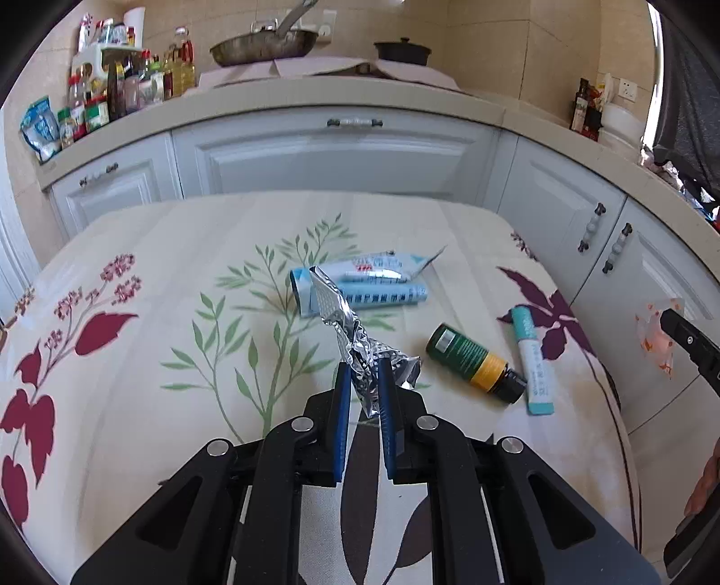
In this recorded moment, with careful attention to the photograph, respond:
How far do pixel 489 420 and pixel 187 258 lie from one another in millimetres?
302

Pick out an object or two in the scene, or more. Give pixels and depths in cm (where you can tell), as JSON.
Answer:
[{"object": "flowered tablecloth", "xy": [180, 360], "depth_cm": 15.8}, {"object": "teal tube", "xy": [533, 360], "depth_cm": 16.9}, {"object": "crumpled silver foil wrapper", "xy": [347, 326]}, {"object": "black pot", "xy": [403, 52]}, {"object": "green bottle", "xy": [473, 362], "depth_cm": 15.6}, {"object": "pan", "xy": [263, 45]}]

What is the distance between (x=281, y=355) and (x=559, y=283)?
2.088ft

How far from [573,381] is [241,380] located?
9.53 inches

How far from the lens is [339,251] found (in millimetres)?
262

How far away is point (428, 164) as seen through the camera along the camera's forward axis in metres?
0.61

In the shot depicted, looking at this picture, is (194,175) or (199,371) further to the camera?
(194,175)

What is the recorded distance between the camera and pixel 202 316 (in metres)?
0.19

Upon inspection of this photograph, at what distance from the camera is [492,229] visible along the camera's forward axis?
330 mm

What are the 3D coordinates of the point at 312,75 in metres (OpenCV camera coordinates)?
(-0.105, -0.468, 0.419)

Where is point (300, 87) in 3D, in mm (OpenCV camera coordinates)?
(-121, -409, 397)

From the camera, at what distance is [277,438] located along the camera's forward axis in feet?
0.22

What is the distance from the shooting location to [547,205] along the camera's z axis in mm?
521

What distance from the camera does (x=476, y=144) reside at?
0.60m

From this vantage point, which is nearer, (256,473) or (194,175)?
(256,473)

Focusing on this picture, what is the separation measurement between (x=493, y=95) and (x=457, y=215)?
2.370 feet

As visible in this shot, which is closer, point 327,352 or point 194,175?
point 327,352

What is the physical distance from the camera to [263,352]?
0.565ft
